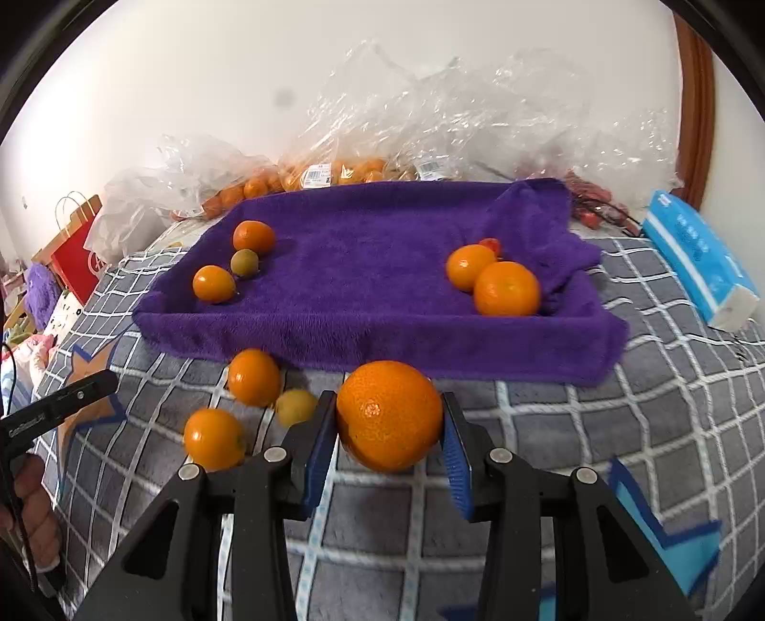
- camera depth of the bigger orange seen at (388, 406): 10 centimetres
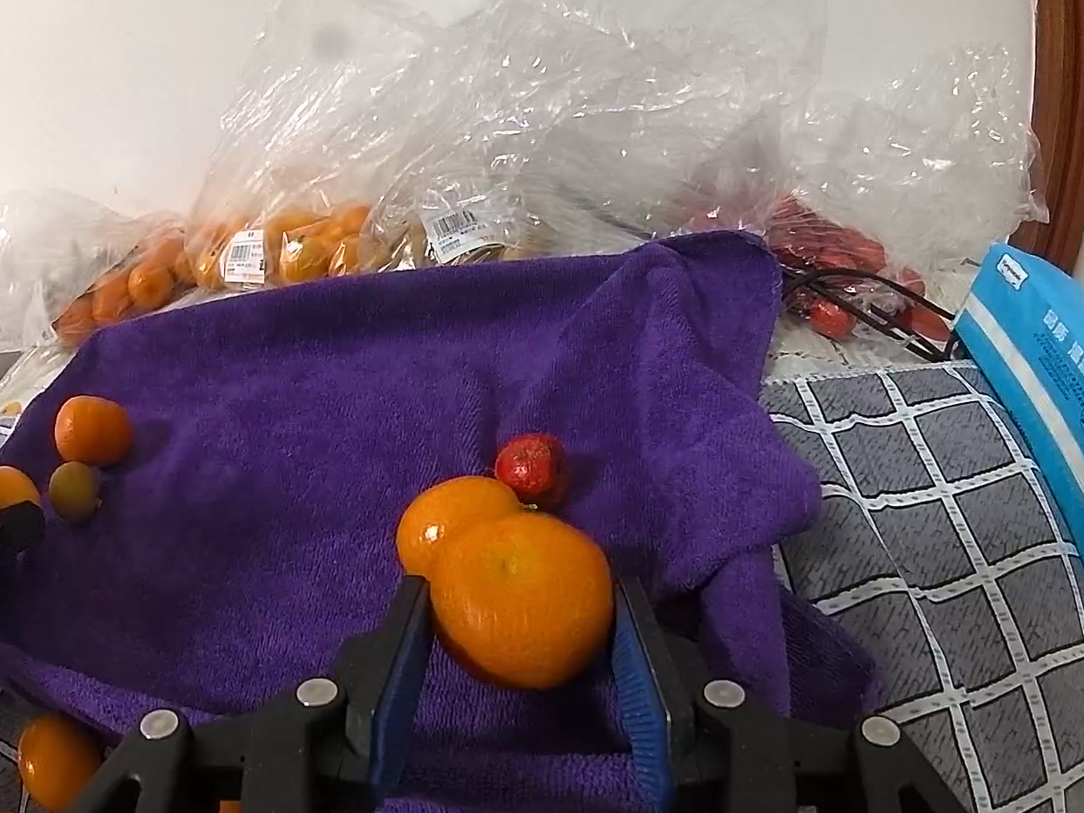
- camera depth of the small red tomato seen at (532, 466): 16 centimetres
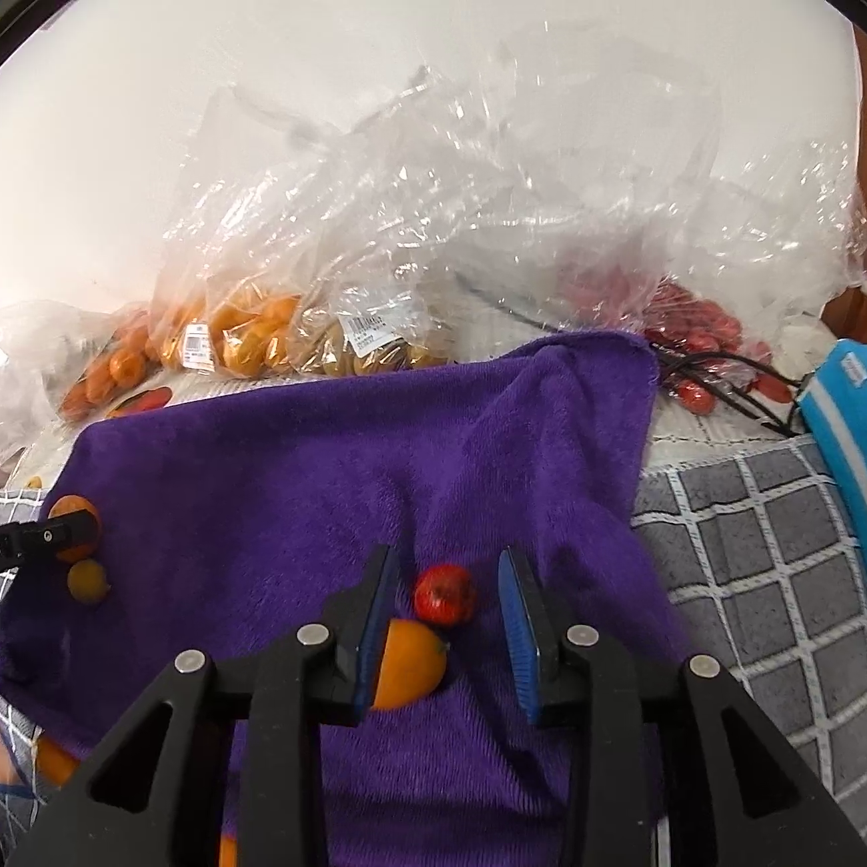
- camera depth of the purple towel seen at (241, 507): 20 centimetres
